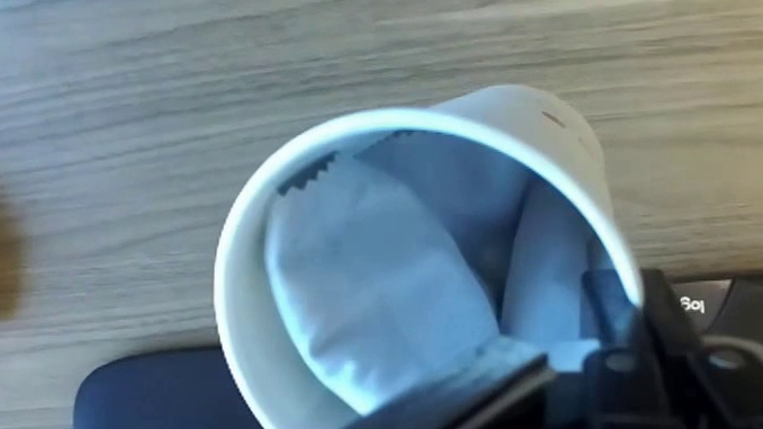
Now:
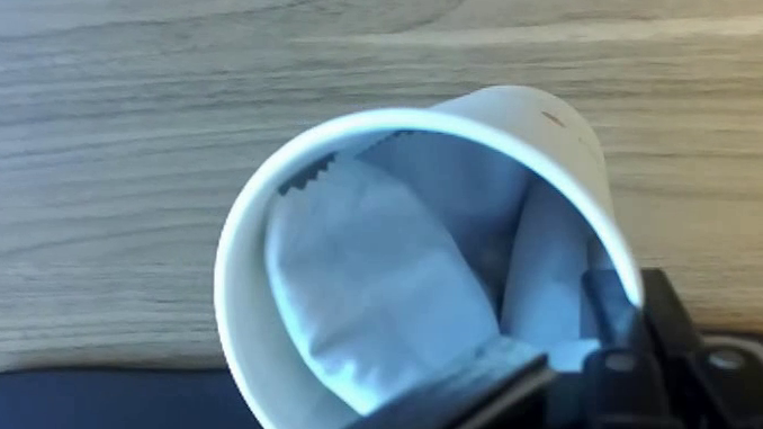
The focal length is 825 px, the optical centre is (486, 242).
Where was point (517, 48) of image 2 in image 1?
[597, 13]
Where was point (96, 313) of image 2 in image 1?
[208, 296]
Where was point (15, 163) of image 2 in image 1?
[127, 161]
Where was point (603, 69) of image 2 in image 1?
[682, 26]
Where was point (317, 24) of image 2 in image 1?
[404, 5]
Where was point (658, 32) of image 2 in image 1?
out of view
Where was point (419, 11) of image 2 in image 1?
out of view
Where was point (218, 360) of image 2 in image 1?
hidden
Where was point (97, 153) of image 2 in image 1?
[202, 145]
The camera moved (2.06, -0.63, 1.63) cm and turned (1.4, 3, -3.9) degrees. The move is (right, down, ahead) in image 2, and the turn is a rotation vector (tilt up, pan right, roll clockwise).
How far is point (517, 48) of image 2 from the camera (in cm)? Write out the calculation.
Same point in image 1: (597, 13)
Lens distortion: small
Corrected for the turn = (597, 13) rotated by (-1.4, -3, 3.9) degrees = (567, 42)
Disparity in x = 567 - 517 = 50 px
Pixels from centre = 567 - 486 = 81 px
Depth = (focal length · move right - pixels from centre · move ahead) / disparity = (825 · 2.06 - 81 · 1.63) / 50 = (1699.5 - 132.03) / 50 = 1567.47 / 50 = 31.3 cm
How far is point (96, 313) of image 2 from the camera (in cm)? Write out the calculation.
Same point in image 1: (208, 296)
Lens distortion: small
Corrected for the turn = (208, 296) rotated by (-1.4, -3, 3.9) degrees = (155, 297)
Disparity in x = 155 - 96 = 59 px
Pixels from centre = 155 - 486 = -331 px
Depth = (focal length · move right - pixels from centre · move ahead) / disparity = (825 · 2.06 - (-331) · 1.63) / 59 = (1699.5 - (-539.53)) / 59 = 2239.03 / 59 = 37.9 cm
